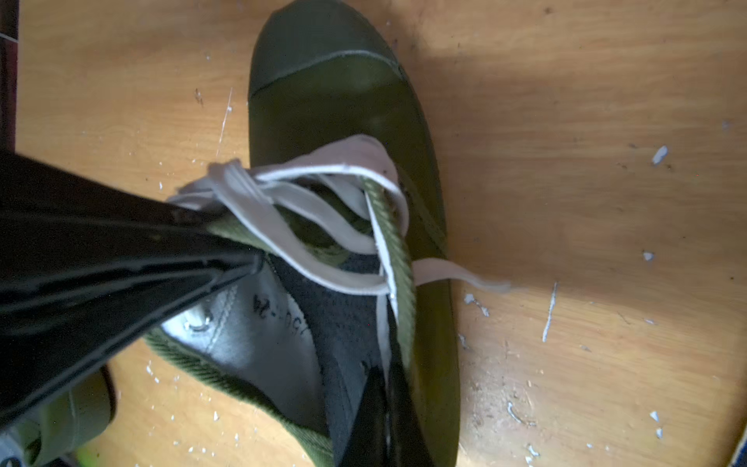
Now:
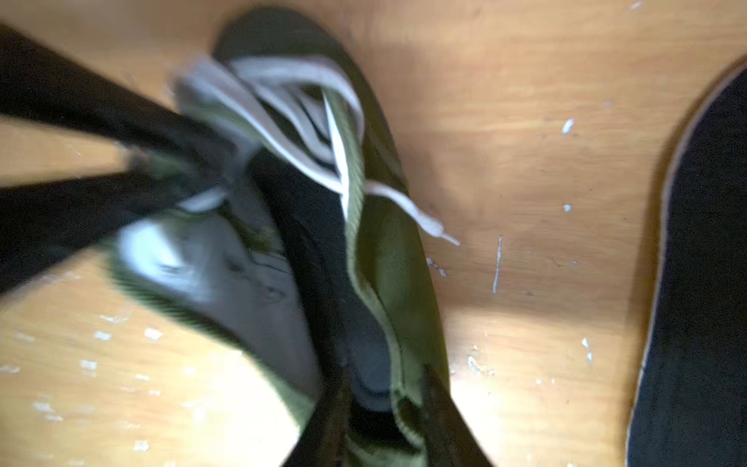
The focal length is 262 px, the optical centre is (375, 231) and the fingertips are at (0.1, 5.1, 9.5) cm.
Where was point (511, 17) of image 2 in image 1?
[592, 14]
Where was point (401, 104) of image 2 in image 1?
[449, 124]
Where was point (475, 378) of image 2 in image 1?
[514, 426]
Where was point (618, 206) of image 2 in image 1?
[723, 260]
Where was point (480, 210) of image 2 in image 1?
[534, 249]
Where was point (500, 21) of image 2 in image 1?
[576, 20]
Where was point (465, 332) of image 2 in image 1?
[506, 377]
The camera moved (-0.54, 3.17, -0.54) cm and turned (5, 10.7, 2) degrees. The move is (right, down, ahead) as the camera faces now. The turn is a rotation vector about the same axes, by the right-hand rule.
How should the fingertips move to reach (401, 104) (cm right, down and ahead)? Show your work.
Same point in image 1: (449, 124)
Lens distortion: small
Corrected for the turn = (449, 124) rotated by (-5, -10.7, -2) degrees = (394, 151)
Disparity in y = 151 - 104 = 47 px
Pixels from centre = 151 - 231 = -80 px
Depth = (focal length * move down - pixels from centre * move ahead) / disparity = (262 * 3.17 - (-80) * (-0.54)) / 47 = (830.54 - 43.2) / 47 = 787.34 / 47 = 16.8 cm
Right of the camera ~ 1.6 cm
Down from the camera ~ -7.6 cm
Offset = (right, down, depth) - fingertips = (1.6, -7.6, 16.8) - (0.1, 5.1, 9.5) = (1.5, -12.7, 7.3) cm
Between the fingers? no
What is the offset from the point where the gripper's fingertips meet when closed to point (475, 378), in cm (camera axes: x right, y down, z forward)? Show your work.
Same point in image 1: (514, 426)
Lens distortion: small
Corrected for the turn = (514, 426) rotated by (-5, -10.7, -2) degrees = (470, 442)
Disparity in y = 442 - 378 = 64 px
Pixels from centre = 442 - 231 = 211 px
Depth = (focal length * move down - pixels from centre * move ahead) / disparity = (262 * 3.17 - 211 * (-0.54)) / 64 = (830.54 - (-113.94)) / 64 = 944.48 / 64 = 14.8 cm
Right of the camera ~ 5.6 cm
Down from the camera ~ 7.7 cm
Offset = (right, down, depth) - fingertips = (5.6, 7.7, 14.8) - (0.1, 5.1, 9.5) = (5.5, 2.6, 5.3) cm
Between the fingers? no
